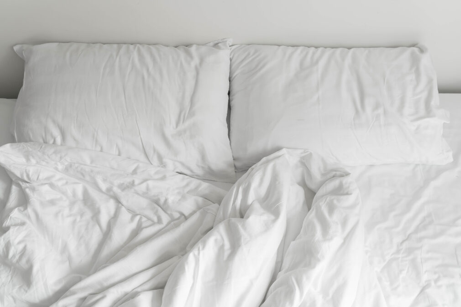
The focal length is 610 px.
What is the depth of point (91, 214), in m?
1.846
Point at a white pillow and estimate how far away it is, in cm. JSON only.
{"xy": [130, 102], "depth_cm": 199.0}
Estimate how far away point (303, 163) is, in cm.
195.5
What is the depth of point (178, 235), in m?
1.757
